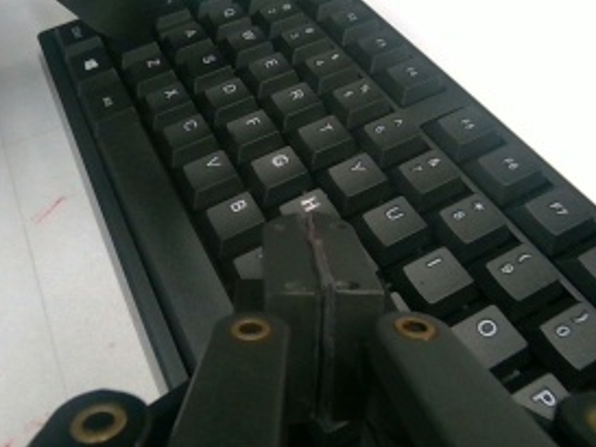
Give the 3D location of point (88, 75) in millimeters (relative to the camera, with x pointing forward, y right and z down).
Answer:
(172, -79, -56)

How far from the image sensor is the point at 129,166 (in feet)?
0.49

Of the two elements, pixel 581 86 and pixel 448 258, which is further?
pixel 581 86

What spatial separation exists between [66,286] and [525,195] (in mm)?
141

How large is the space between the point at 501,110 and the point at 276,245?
0.14 m

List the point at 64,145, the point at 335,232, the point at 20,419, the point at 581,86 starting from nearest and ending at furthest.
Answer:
1. the point at 335,232
2. the point at 20,419
3. the point at 64,145
4. the point at 581,86

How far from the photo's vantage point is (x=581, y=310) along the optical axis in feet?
0.39

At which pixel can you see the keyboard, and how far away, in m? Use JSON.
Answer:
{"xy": [343, 105], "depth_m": 0.159}

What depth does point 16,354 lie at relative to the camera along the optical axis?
0.13 m

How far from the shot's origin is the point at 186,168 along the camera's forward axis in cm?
14.6

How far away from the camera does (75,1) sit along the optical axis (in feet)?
0.55

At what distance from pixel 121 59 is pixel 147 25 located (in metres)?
0.02

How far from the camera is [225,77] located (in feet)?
0.56

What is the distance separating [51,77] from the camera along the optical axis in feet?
0.59

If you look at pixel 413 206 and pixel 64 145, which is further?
pixel 64 145

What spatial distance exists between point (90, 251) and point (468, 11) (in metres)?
0.19

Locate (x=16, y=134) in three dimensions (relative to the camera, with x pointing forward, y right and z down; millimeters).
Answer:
(179, -112, -36)

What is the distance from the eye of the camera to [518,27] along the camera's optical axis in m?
0.22
